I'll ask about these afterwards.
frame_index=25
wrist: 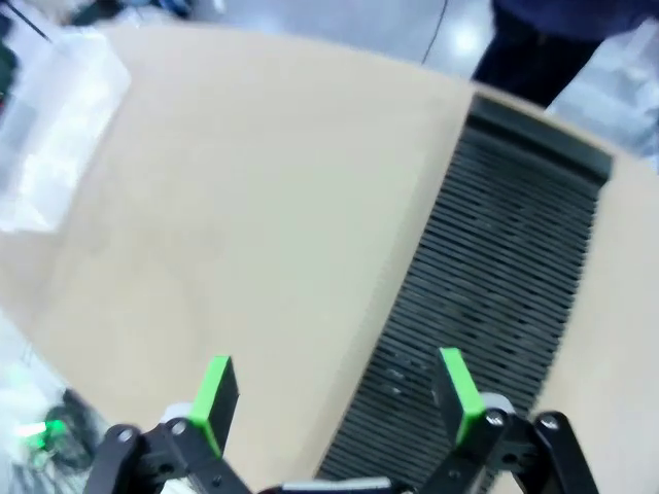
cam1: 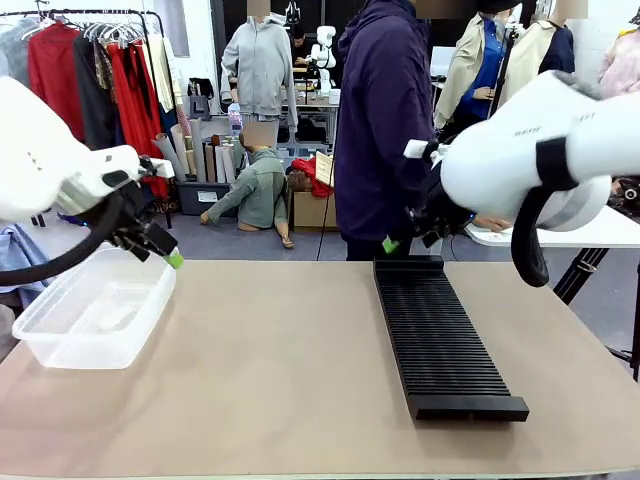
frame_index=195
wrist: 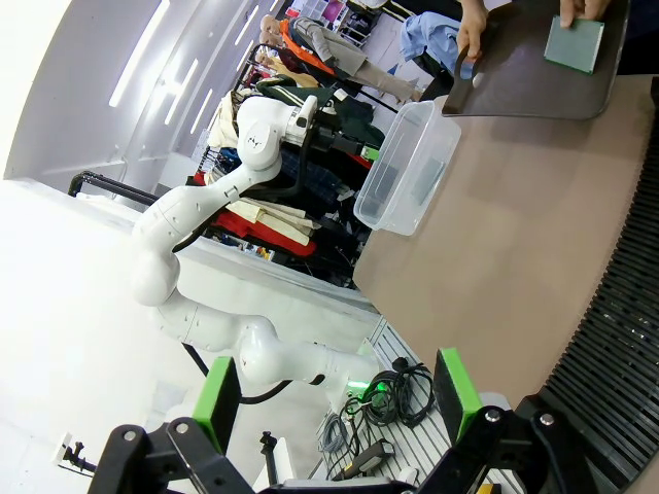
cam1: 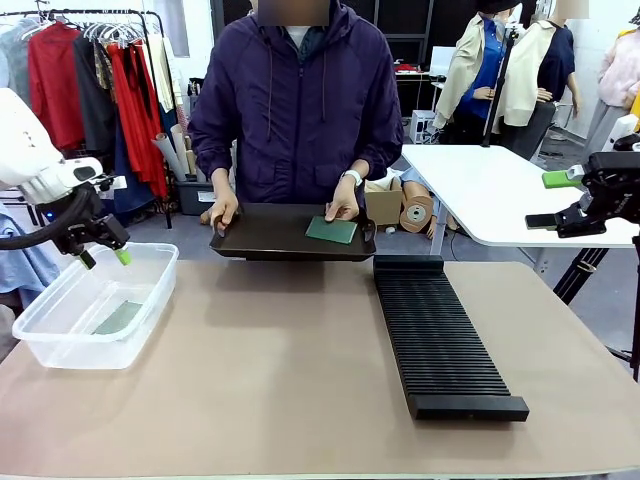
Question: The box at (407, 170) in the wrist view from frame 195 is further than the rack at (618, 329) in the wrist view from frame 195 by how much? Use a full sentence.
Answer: Depth-wise, the box at (407, 170) in the wrist view from frame 195 exceeds the rack at (618, 329) in the wrist view from frame 195 by 452 mm.

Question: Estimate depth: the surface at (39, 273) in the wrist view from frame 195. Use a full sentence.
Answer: The distance between the lens and the surface at (39, 273) in the wrist view from frame 195 is 1670 mm.

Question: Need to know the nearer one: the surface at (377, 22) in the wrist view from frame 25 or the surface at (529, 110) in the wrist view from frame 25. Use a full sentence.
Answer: Checking the surface at (377, 22) in the wrist view from frame 25 against the surface at (529, 110) in the wrist view from frame 25, the one with less depth is the surface at (529, 110) in the wrist view from frame 25.

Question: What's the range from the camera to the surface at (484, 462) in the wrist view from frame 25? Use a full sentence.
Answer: From where the picture was taken, the surface at (484, 462) in the wrist view from frame 25 is about 84 mm away.

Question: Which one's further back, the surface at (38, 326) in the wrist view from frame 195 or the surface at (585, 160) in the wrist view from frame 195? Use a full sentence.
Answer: Out of the surface at (38, 326) in the wrist view from frame 195 and the surface at (585, 160) in the wrist view from frame 195, the one further from the camera is the surface at (38, 326) in the wrist view from frame 195.

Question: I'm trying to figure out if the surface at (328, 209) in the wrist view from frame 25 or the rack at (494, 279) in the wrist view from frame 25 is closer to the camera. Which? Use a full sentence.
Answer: Between the surface at (328, 209) in the wrist view from frame 25 and the rack at (494, 279) in the wrist view from frame 25, the one that comes first in depth is the rack at (494, 279) in the wrist view from frame 25.

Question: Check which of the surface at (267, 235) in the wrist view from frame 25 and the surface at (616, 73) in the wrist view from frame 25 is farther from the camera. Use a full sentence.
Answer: Of the pair the surface at (267, 235) in the wrist view from frame 25 and the surface at (616, 73) in the wrist view from frame 25, the one farther out is the surface at (616, 73) in the wrist view from frame 25.

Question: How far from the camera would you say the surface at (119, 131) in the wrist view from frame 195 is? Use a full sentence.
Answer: The surface at (119, 131) in the wrist view from frame 195 appears at a camera distance of 3204 mm.

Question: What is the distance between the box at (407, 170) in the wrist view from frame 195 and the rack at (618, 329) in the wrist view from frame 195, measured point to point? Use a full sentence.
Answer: The segment joining the box at (407, 170) in the wrist view from frame 195 and the rack at (618, 329) in the wrist view from frame 195 has a length of 548 mm.

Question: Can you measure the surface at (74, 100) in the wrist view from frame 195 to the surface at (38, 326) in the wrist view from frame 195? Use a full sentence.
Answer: distance from the surface at (74, 100) in the wrist view from frame 195 to the surface at (38, 326) in the wrist view from frame 195 is roughly 1531 mm

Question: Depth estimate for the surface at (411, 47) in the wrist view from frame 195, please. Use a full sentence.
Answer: As far as I can tell, the surface at (411, 47) in the wrist view from frame 195 is 1942 mm from the camera.

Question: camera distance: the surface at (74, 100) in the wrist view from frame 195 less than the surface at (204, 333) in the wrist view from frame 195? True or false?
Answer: False.

